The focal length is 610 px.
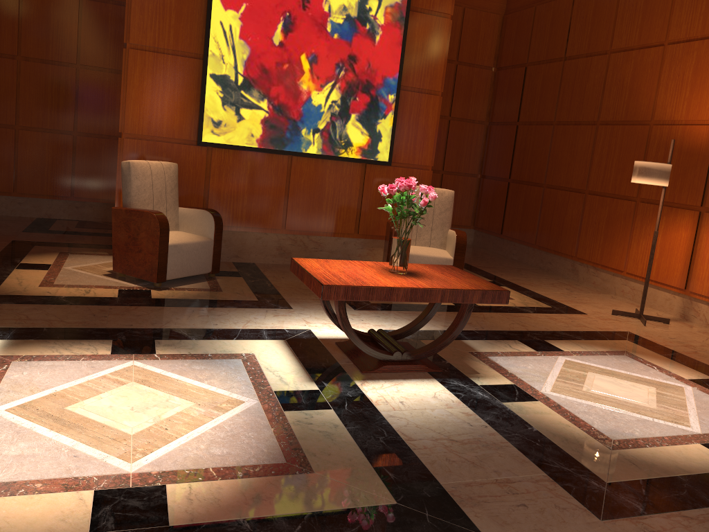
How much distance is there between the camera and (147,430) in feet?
8.44

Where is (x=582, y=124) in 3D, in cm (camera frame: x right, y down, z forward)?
(274, -140, 736)

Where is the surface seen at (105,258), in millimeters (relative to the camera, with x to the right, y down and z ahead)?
(-2315, 161, 5706)

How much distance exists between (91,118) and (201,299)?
399 cm

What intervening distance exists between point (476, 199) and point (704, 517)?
7.34m

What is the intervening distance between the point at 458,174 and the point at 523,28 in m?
2.24

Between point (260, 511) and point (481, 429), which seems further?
point (481, 429)

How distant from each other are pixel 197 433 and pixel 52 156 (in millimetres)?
5987

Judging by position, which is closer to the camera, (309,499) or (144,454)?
(309,499)

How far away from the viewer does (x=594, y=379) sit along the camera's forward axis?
3867 mm

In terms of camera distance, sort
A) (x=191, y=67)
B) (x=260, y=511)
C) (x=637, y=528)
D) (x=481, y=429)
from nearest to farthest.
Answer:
(x=260, y=511)
(x=637, y=528)
(x=481, y=429)
(x=191, y=67)

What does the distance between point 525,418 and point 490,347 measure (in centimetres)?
116

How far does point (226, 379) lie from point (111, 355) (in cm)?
69

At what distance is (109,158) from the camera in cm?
765

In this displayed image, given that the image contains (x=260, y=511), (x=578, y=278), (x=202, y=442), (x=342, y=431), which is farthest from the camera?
(x=578, y=278)

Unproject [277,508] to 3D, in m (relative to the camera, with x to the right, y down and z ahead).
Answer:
(-0.27, 0.93, 2.13)

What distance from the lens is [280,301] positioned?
4882 millimetres

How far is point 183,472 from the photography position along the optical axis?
7.52 feet

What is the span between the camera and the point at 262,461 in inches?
95.6

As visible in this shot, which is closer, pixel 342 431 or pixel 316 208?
pixel 342 431

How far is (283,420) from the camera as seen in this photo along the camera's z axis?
2.80 m

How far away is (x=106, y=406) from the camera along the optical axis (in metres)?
2.74

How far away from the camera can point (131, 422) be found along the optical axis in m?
2.62
